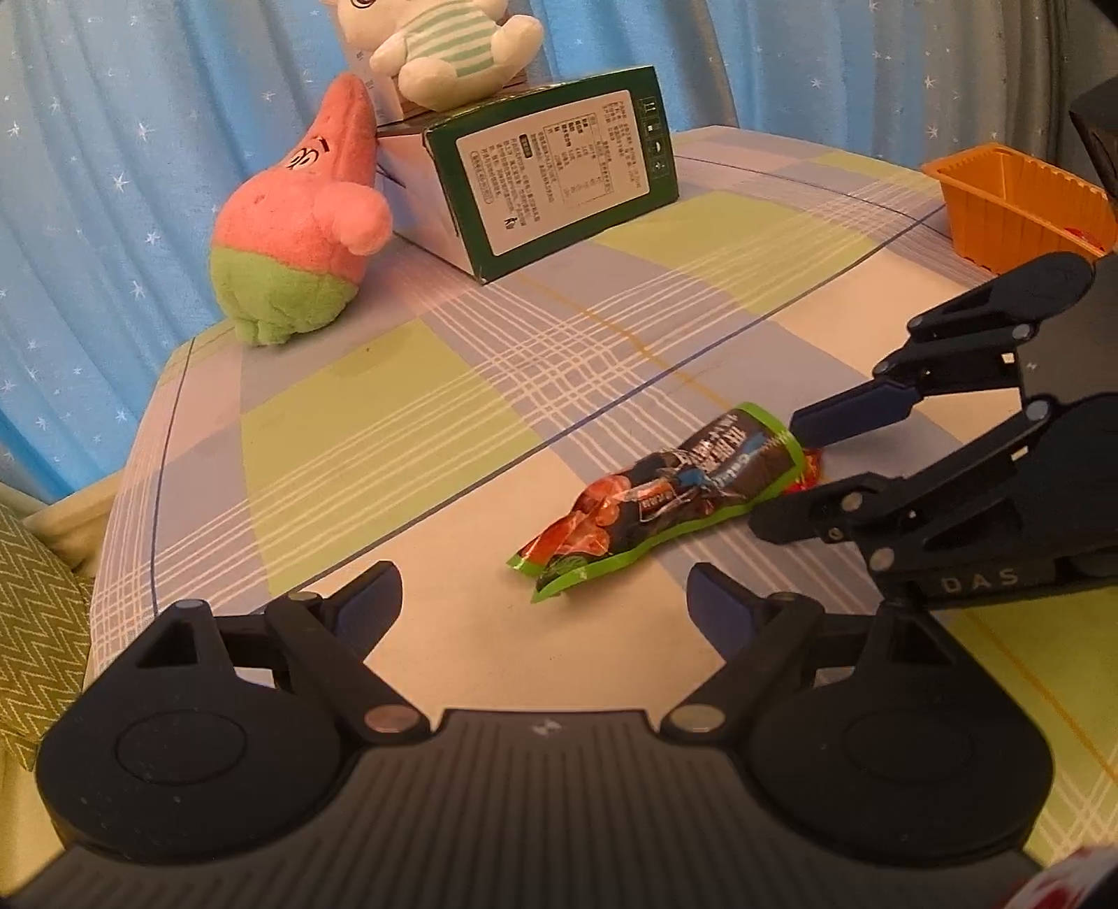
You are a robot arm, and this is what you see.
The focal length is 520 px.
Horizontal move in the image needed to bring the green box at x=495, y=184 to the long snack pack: right.
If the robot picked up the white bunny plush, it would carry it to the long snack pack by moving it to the right in the frame.
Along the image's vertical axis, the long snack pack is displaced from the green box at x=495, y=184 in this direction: down.
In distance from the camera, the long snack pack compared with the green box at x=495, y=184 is closer.
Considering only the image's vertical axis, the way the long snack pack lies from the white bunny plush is down.
